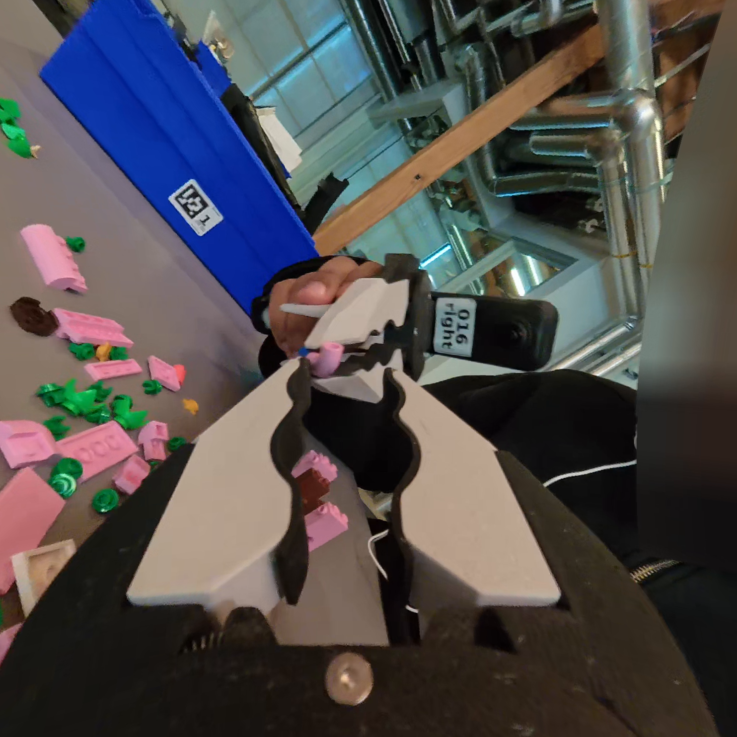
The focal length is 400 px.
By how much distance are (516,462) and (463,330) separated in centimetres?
20.5

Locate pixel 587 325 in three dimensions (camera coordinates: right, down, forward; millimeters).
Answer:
(1792, -326, 3394)

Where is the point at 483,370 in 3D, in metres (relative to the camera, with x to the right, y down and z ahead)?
(0.957, 0.038, 3.386)

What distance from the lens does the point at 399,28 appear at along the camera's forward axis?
4767 mm

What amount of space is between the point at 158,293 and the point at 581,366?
3.53m

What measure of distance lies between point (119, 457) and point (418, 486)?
126 mm

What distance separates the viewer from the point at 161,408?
0.20 meters

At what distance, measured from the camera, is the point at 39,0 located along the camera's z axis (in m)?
3.05

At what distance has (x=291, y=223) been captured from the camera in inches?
15.94

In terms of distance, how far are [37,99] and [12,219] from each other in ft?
0.58

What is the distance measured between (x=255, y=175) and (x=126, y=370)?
0.26 meters

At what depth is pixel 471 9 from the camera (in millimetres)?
3910

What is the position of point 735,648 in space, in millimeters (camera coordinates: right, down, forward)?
(207, 159, 218)

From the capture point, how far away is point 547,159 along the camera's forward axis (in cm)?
344.7

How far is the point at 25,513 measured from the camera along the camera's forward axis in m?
0.10

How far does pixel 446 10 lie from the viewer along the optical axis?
3.83m

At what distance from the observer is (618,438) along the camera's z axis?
0.33 metres

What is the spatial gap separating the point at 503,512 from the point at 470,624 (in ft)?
0.08
